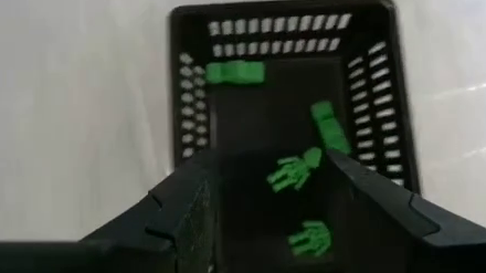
Find the left/right offset of the black slotted plastic basket at [186, 86] relative to the tips of the gripper.
Options: 39 mm to the right | 39 mm to the left
Answer:
39 mm to the left
Measured only along the gripper's pointing direction, how far away from the fingertips is the black slotted plastic basket at [186, 86]?
Options: 34 mm | 78 mm | 52 mm
Answer:
78 mm
